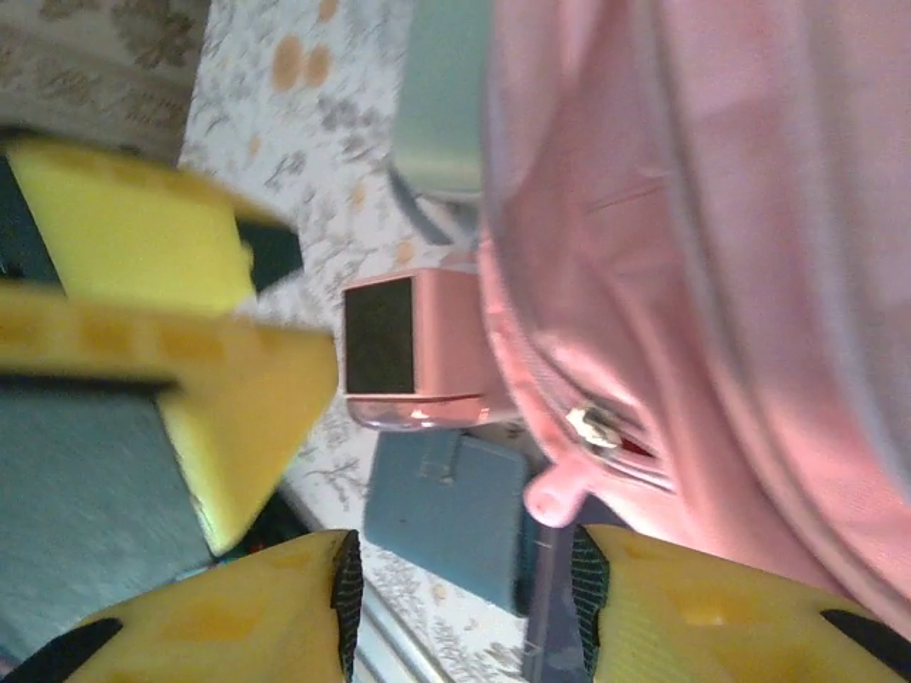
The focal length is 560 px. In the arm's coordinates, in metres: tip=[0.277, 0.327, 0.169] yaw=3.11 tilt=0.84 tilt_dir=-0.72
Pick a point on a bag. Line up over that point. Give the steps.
Bag: at (712, 256)
Going straight down, the gripper lands at: (637, 484)
Offset right in the image ≈ 0.022 m
Offset up in the image ≈ 0.057 m
Image right, in the arm's axes = (cos(yaw), sin(yaw)) = (cos(3.11), sin(3.11)) = (-1.000, 0.032)
Image up, in the arm's axes = (-sin(yaw), cos(yaw)) = (-0.032, -1.000)
Move = offset right * image right + offset up * image up = 0.022 * (-1.000, 0.032) + 0.057 * (-0.032, -1.000) = (-0.024, -0.056) m
Target = tip + move = (0.277, 0.327) + (-0.024, -0.056) = (0.253, 0.271) m
Distance to move = sqrt((-0.024)^2 + (-0.056)^2) = 0.061 m
Already lined up (within 0.02 m)? 0.061 >= 0.02, so no
